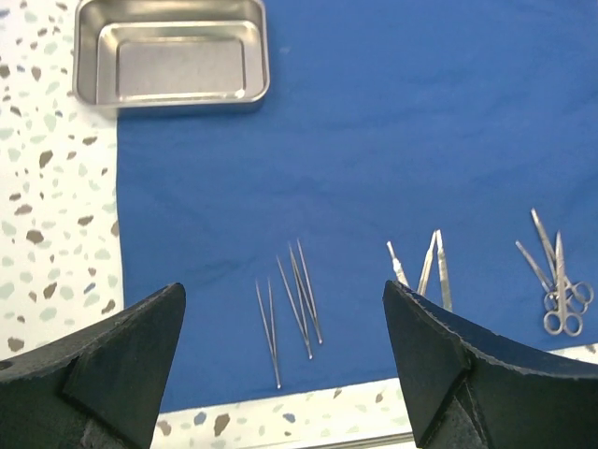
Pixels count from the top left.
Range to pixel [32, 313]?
The camera is 42.9 cm from pixel [32, 313].
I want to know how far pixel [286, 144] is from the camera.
Roughly 49.0 cm from the viewpoint.
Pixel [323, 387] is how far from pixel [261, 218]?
Close to 22.0 cm.
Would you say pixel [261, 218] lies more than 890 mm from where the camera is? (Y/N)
N
